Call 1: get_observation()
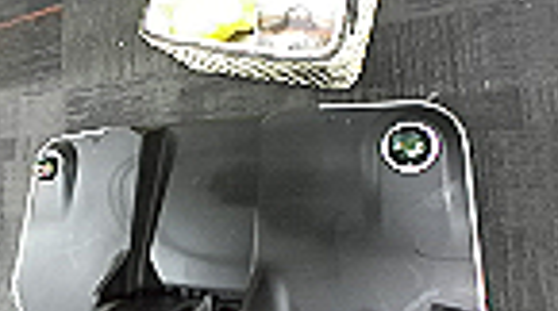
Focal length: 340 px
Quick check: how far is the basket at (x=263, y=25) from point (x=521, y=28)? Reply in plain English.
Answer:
Just about 44.4 cm.
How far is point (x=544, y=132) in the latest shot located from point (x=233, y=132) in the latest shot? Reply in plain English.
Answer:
My estimate is 50.5 cm.
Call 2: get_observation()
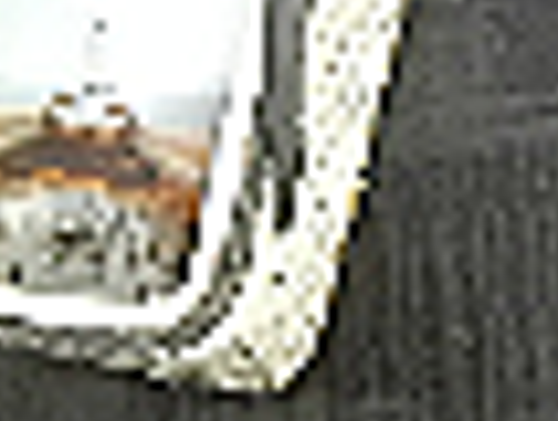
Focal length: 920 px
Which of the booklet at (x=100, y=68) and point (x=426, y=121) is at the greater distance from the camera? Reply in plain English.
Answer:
Looks like point (x=426, y=121).
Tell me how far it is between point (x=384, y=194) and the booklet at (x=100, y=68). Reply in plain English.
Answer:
Close to 16.4 cm.
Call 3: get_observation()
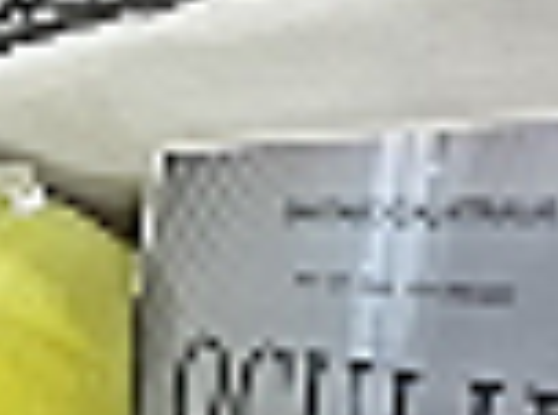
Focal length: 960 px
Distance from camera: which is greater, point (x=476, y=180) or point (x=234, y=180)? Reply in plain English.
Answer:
My answer is point (x=234, y=180).
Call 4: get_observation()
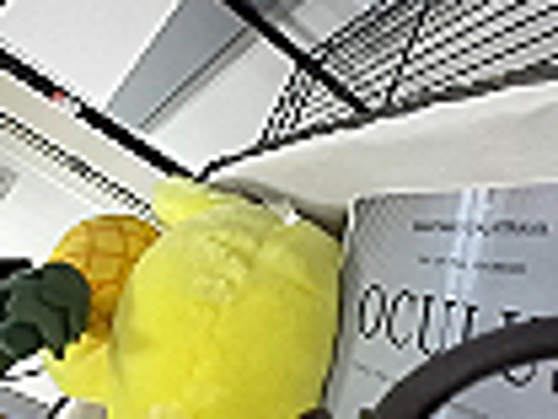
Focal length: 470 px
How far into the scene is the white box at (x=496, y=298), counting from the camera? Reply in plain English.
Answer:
Depth: 20.9 cm.
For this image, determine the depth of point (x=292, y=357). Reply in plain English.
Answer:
About 27.6 cm from the camera.
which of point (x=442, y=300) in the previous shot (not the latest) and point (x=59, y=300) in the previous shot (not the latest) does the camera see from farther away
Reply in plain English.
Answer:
Point (x=59, y=300) in the previous shot (not the latest), by depth.
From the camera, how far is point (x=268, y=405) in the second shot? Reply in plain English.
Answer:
48.8 cm or so.
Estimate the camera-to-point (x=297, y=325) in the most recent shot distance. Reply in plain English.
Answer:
Roughly 27.9 cm from the viewpoint.
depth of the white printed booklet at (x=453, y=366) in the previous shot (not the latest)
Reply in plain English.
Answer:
22.8 cm or so.
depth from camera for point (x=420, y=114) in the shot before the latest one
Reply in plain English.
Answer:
The depth is 24.9 cm.
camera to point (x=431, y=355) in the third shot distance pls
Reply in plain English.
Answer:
It's about 23.2 cm away.
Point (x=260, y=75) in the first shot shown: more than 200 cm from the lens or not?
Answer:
no
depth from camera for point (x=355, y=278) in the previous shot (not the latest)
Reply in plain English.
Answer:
Maybe 25.2 cm.
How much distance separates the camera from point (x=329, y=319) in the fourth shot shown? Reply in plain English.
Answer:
It's about 29.0 cm away.
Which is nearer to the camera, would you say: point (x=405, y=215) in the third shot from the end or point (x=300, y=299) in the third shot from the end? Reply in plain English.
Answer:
Point (x=300, y=299) in the third shot from the end is nearer the lens.
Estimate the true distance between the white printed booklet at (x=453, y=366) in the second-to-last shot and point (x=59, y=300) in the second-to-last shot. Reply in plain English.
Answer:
Straight line: 11.2 cm.
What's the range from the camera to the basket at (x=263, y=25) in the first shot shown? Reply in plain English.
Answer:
It's 64.9 cm away.
